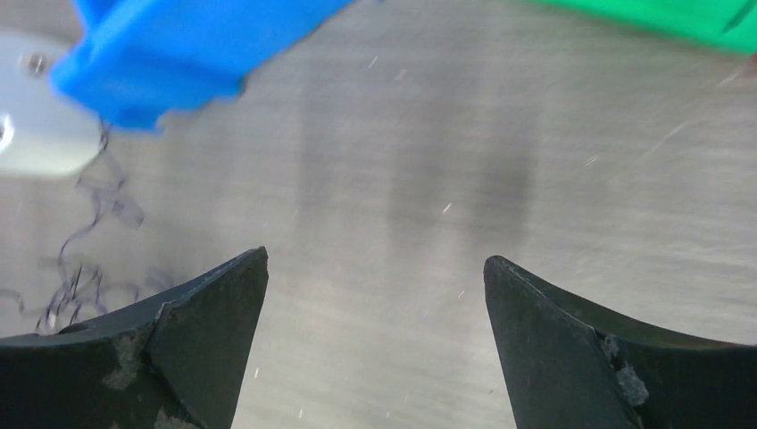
Stitching this image onto the left end of a panorama, would the green bin seen at column 716, row 22 sit nearer the stitch line than the far edge?
yes

Suppose I mirror this picture across its vertical axis. Would the blue bin seen at column 166, row 54 then appear on the right or left?
right

Is a small leftward camera yaw a good way to centre the blue bin seen at column 166, row 54?
yes

